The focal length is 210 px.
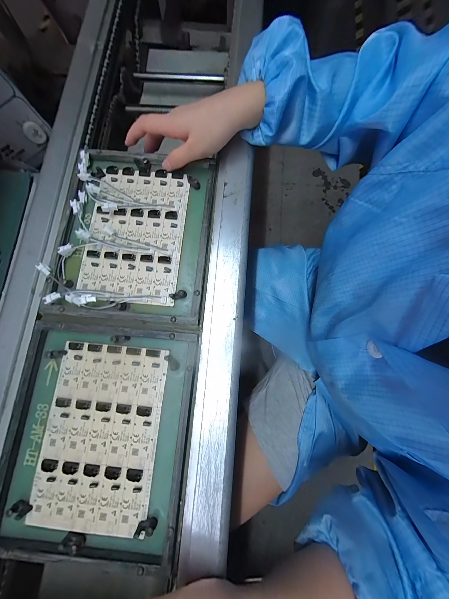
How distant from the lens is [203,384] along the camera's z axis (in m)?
0.24

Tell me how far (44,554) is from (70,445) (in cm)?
9.8

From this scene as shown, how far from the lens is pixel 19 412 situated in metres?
0.24

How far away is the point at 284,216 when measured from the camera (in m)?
1.11

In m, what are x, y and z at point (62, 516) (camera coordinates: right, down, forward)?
(-0.174, 0.233, 0.222)

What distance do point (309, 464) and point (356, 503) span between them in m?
0.13

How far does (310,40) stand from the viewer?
1.13 metres

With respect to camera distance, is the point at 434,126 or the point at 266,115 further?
the point at 266,115

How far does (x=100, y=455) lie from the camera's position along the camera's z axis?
0.23 metres

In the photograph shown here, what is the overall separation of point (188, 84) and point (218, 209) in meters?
0.36

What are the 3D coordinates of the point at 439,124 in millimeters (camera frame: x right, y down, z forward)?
(184, -149, 176)

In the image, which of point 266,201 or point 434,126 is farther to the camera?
point 266,201

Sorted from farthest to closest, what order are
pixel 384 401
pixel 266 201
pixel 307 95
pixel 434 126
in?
pixel 266 201 → pixel 307 95 → pixel 384 401 → pixel 434 126

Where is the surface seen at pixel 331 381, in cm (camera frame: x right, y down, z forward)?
(14.7, 11.2, 28.3)

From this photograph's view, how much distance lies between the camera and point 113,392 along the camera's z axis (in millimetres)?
246

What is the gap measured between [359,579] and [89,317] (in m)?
0.40

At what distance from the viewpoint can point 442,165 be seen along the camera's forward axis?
18.4 cm

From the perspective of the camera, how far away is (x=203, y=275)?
0.26m

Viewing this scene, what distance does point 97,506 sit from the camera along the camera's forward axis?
0.728 feet

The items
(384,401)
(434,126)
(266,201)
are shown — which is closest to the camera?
(434,126)

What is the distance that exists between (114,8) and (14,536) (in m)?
0.76

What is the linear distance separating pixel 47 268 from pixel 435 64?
458 millimetres

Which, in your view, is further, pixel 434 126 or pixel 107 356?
pixel 107 356
